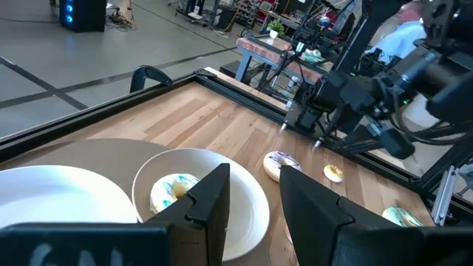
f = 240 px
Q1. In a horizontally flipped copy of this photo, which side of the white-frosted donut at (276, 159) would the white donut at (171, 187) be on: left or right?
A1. right

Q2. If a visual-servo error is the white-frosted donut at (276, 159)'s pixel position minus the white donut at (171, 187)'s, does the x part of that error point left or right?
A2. right

